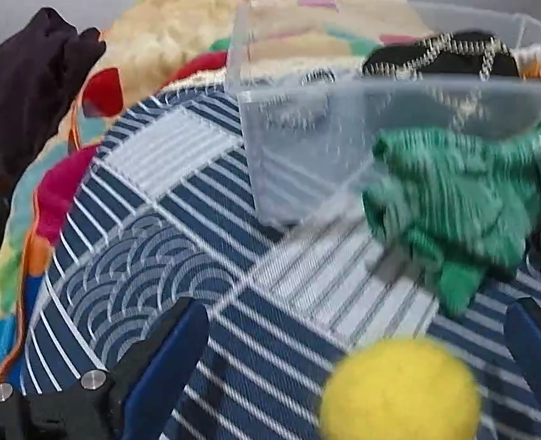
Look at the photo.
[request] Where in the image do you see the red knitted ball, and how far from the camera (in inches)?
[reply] no red knitted ball in this image
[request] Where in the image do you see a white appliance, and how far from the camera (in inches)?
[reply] no white appliance in this image
[request] Could you work out the distance between pixel (273, 150) and the yellow pom-pom ball @ (399, 410), in inches? Number only.
[reply] 4.1
[request] Tell me how far it is between pixel (308, 235) and pixel (463, 46). I need it in inches. Number only.
[reply] 6.2
[request] How far back from the lens is the green knit cloth, in inches? Number only.
[reply] 5.0
